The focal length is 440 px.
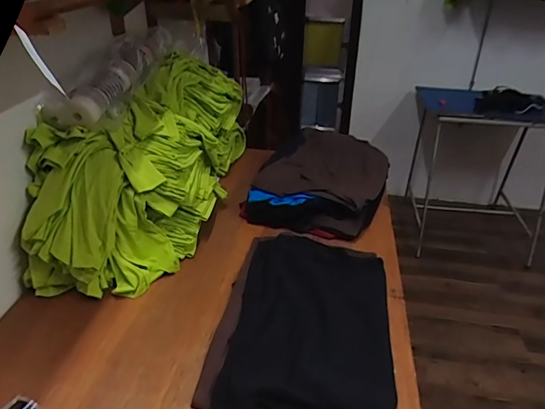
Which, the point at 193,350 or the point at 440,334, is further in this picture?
the point at 440,334

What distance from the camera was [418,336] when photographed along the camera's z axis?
2.038 m

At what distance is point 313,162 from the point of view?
5.143 ft

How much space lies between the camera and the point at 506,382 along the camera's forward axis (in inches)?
73.44

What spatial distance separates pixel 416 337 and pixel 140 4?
1.771m

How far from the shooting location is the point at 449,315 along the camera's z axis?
217.6cm

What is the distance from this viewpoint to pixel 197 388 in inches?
33.28

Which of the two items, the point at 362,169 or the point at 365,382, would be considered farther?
the point at 362,169

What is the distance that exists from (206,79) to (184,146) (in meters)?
0.353

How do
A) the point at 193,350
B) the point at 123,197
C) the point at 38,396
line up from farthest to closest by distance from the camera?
the point at 123,197 → the point at 193,350 → the point at 38,396

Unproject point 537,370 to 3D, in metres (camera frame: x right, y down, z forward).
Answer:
(1.163, 0.728, 1.935)

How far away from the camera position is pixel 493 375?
1.888m

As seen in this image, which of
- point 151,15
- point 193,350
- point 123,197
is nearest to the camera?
point 193,350

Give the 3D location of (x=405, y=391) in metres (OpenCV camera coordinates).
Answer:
(0.263, 0.368, 0.870)

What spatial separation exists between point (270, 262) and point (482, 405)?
125.8 centimetres

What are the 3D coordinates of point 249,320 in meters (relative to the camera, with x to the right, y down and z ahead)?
(-0.048, 0.240, 0.913)

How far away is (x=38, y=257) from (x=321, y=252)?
0.683 meters

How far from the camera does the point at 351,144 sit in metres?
1.601

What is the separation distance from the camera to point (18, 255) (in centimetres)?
101.8

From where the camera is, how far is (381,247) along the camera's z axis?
48.68 inches

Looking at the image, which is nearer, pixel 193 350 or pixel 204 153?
pixel 193 350

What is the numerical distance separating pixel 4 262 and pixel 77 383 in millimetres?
349

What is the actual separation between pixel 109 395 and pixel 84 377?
2.69 inches
